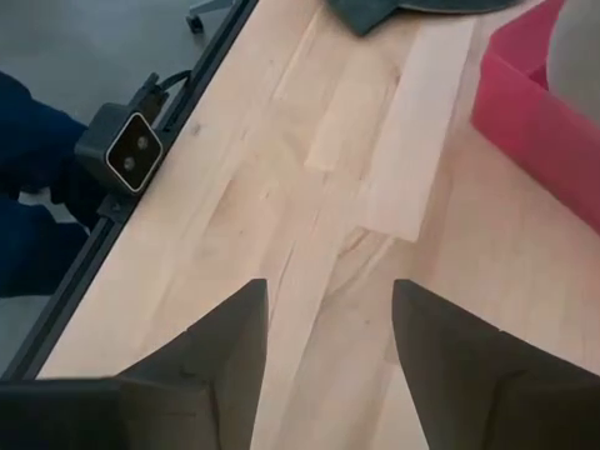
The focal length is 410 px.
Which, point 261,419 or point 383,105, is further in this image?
point 383,105

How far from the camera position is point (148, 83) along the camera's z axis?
0.30 m

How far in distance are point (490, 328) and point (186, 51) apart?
157.6 centimetres

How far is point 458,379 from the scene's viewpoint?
0.07 meters

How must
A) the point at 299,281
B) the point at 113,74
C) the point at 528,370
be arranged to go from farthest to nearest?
1. the point at 113,74
2. the point at 299,281
3. the point at 528,370

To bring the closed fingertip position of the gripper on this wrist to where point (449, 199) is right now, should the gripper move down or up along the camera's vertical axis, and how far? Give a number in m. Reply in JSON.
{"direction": "up", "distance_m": 0.037}

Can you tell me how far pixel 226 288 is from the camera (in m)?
0.27

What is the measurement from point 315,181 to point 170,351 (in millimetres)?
243

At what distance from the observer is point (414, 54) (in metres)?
0.35

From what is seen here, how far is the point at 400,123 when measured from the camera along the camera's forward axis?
1.041ft

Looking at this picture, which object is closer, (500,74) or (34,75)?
(500,74)

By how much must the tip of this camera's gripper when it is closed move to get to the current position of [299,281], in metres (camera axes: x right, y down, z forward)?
(-0.010, 0.018, 0.157)

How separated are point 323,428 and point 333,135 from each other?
0.21m

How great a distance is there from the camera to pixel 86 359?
25.3 cm

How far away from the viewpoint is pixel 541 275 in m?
0.26

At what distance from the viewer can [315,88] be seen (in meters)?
0.34

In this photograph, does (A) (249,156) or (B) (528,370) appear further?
(A) (249,156)

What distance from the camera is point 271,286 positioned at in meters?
0.27

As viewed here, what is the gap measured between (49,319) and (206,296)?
10.6 centimetres

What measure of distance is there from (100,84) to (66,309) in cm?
138.6

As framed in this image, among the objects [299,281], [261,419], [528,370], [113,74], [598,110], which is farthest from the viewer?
[113,74]

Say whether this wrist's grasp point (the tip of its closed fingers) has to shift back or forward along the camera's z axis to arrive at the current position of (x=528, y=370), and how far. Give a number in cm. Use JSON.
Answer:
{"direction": "back", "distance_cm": 4.8}

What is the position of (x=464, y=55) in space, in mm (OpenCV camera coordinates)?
(140, -144, 343)

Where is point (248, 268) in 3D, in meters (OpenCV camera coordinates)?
(-0.035, 0.029, 0.273)

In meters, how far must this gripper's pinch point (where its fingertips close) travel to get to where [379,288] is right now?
0.16

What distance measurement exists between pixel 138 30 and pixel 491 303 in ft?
5.46

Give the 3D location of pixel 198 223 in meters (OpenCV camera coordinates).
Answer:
(-0.073, -0.001, 0.291)
